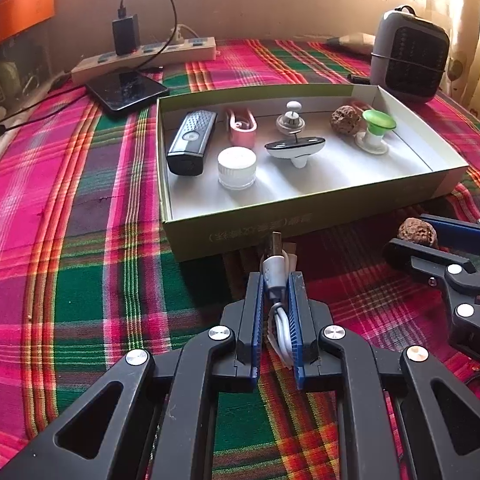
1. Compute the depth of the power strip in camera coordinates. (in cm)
About 35.7cm.
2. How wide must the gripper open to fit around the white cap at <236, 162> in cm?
About 2.5cm.
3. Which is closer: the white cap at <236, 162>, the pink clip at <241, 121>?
The white cap.
